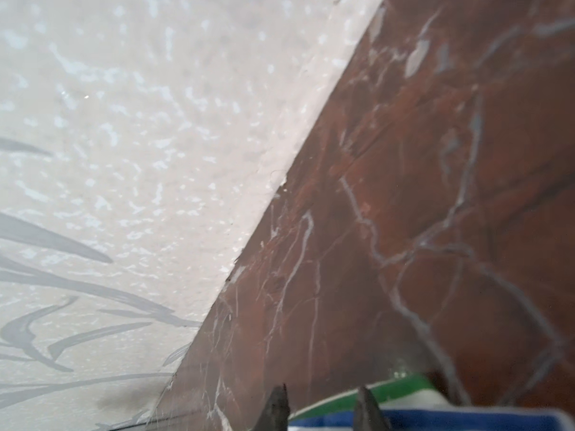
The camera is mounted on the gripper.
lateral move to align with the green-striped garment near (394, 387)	24mm to the right
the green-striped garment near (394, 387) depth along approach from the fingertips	6mm
